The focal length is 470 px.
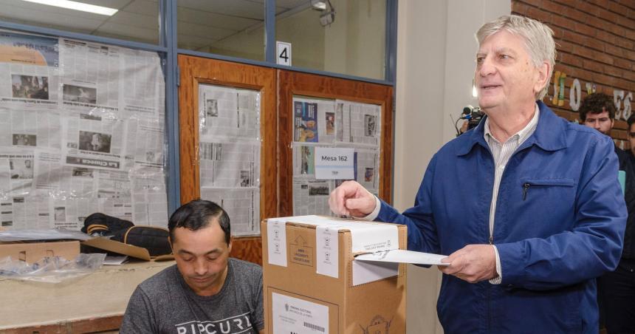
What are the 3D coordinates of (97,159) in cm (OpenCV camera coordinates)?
(-116, -4, 245)

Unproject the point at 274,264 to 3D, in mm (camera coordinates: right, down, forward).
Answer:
(-102, 228, 1102)

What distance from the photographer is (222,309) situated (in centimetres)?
157

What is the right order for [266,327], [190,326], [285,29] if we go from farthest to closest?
[285,29], [190,326], [266,327]

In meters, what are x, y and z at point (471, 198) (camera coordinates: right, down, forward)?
(0.41, 0.08, 1.24)

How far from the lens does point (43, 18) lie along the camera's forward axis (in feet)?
7.59

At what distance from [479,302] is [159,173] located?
196cm

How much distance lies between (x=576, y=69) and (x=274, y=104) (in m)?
2.34

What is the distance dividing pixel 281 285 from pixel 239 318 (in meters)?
0.57

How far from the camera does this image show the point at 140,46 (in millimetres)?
2533

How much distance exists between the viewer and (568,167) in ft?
3.69

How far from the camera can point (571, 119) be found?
11.6ft

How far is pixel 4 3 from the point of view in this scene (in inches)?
88.7

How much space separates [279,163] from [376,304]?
2044mm

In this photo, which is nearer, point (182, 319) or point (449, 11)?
point (182, 319)

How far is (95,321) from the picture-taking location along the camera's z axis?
1.66 metres

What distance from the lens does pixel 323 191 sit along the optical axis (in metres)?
3.26

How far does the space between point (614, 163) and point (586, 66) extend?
299 cm

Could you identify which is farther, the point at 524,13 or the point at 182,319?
the point at 524,13

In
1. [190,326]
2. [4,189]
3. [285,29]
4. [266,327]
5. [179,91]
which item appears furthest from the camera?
[285,29]

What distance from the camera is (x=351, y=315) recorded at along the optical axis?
3.14 ft

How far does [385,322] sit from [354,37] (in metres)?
2.83
